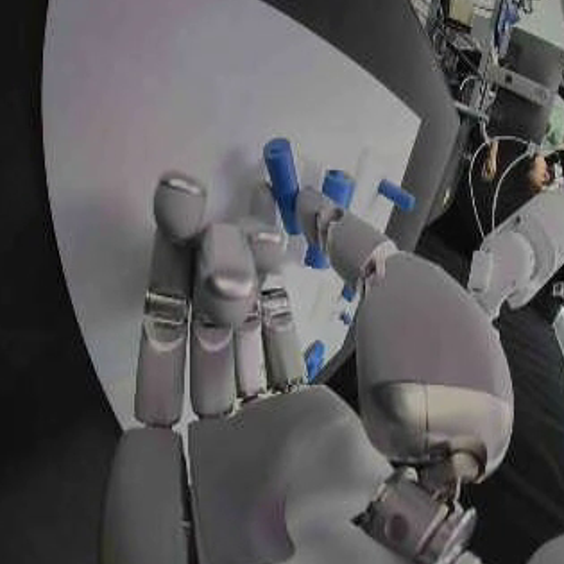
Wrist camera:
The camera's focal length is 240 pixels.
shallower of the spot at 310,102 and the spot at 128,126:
The spot at 128,126
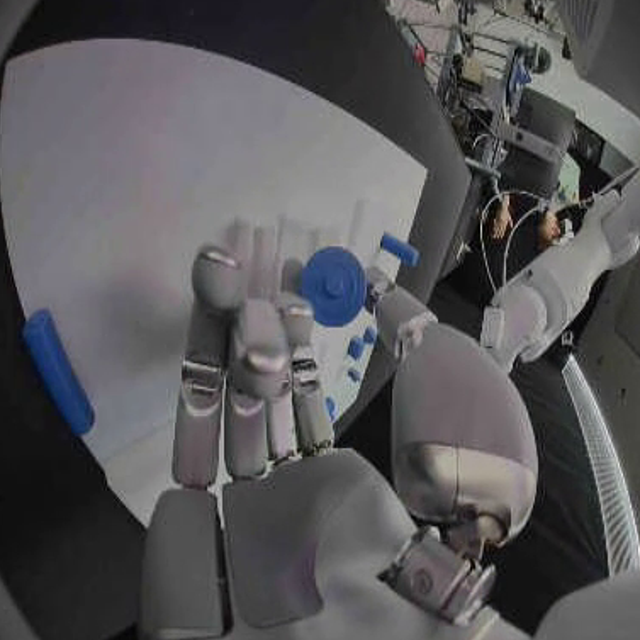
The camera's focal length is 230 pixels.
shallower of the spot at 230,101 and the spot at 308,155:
The spot at 230,101
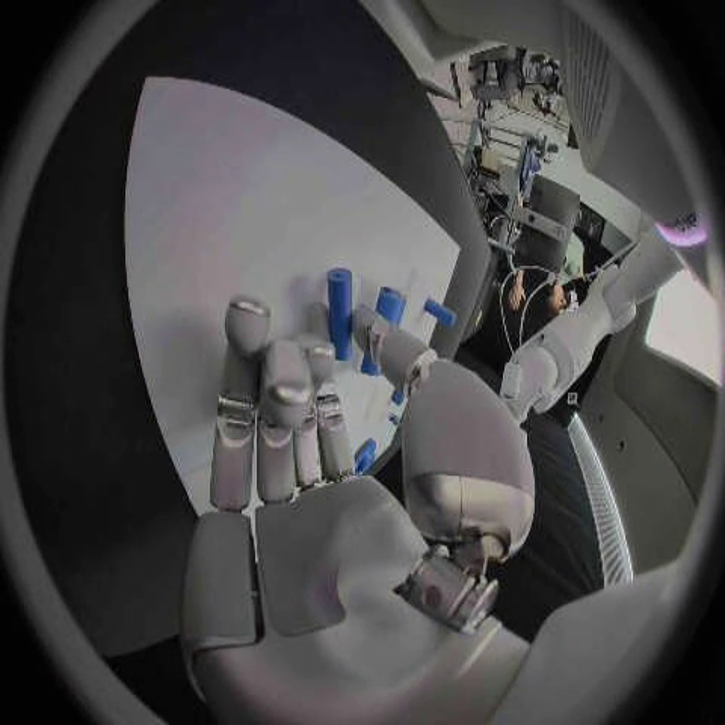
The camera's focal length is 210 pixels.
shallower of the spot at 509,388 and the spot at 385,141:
The spot at 385,141
